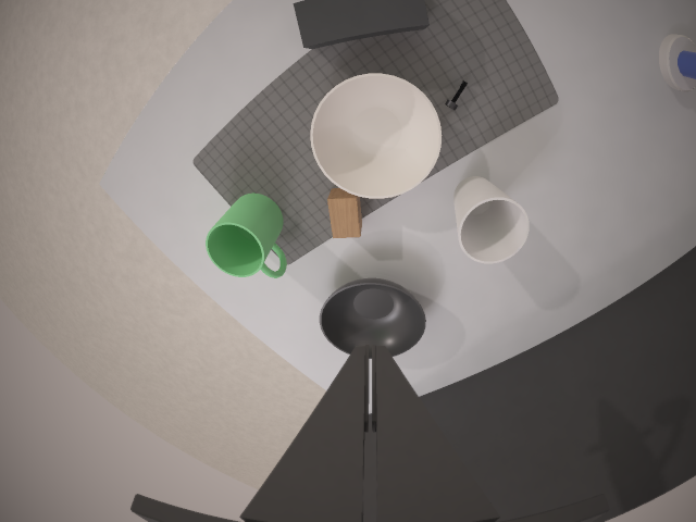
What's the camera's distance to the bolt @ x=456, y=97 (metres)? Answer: 0.356 metres
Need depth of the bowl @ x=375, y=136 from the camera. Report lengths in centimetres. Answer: 40.3 centimetres
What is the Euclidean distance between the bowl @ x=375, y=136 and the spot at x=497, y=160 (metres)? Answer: 0.168 metres
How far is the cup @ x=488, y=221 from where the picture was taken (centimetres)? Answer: 42.6 centimetres
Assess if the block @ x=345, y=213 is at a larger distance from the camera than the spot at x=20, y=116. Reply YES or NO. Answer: NO
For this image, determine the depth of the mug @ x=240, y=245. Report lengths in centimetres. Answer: 49.0 centimetres
